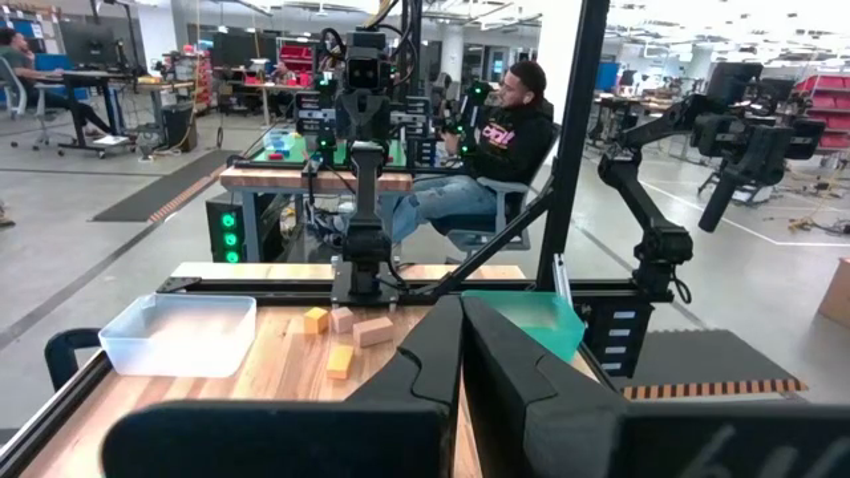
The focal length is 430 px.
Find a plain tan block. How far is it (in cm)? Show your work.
Position in the image: (373, 331)
Endpoints: (353, 337), (392, 327)
Size in the image = √((392 - 353)² + (337 - 327)²) = 40 px
Real size ≈ 6.6 cm
Depth = focal length · real size / size in the image = 430 · 6.6 / 40 = 71.0 cm
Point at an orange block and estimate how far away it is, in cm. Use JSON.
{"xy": [340, 357], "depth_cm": 66.4}
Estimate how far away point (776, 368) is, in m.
2.088
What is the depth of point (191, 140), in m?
5.474
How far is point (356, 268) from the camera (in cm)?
81.9
